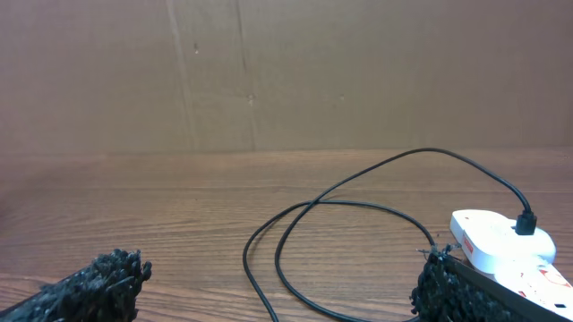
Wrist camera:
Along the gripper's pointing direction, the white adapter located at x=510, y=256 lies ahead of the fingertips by 0.133 meters.
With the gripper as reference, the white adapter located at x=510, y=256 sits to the right.
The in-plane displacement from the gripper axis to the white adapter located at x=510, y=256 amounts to 0.208 meters right and 0.119 meters down.
